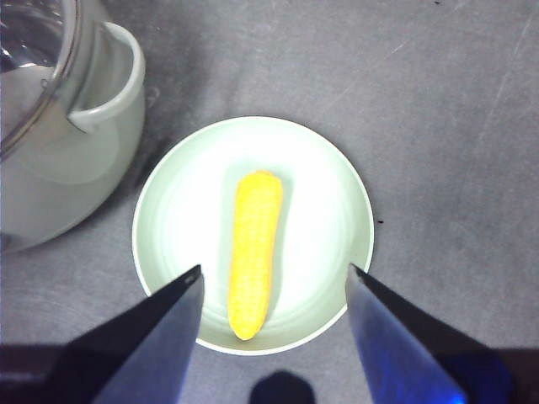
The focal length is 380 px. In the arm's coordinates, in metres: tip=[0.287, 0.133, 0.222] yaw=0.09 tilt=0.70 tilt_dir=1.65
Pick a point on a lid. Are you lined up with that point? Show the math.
Lid: pixel (36, 27)
Where the gripper would land if lowered straight down: (272, 316)
Offset right in the picture ≈ -0.203 m
Offset up in the picture ≈ 0.230 m
Picture right, in the arm's axes = (cos(yaw), sin(yaw)) = (cos(0.09), sin(0.09)) = (0.996, 0.090)
Picture up, in the arm's axes = (-sin(yaw), cos(yaw)) = (-0.090, 0.996)
Move = offset right × picture right + offset up × picture up = -0.203 × (0.996, 0.090) + 0.230 × (-0.090, 0.996) = (-0.223, 0.211) m
Goal = tip + move = (0.287, 0.133) + (-0.223, 0.211) = (0.064, 0.344) m
Distance to move = √((-0.223)² + 0.211²) = 0.307 m
Lined up (within 0.02 m)? 0.307 ≥ 0.02, so no
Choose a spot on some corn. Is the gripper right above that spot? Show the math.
Corn: pixel (258, 193)
Where the gripper would land if lowered straight down: (272, 316)
Offset right in the picture ≈ -0.013 m
Offset up in the picture ≈ 0.093 m
Picture right, in the arm's axes = (cos(yaw), sin(yaw)) = (cos(0.09), sin(0.09)) = (0.996, 0.090)
Picture up, in the arm's axes = (-sin(yaw), cos(yaw)) = (-0.090, 0.996)
Move = offset right × picture right + offset up × picture up = -0.013 × (0.996, 0.090) + 0.093 × (-0.090, 0.996) = (-0.021, 0.091) m
Goal = tip + move = (0.287, 0.133) + (-0.021, 0.091) = (0.266, 0.224) m
Distance to move = √((-0.021)² + 0.091²) = 0.093 m
Lined up (within 0.02 m)? 0.093 ≥ 0.02, so no
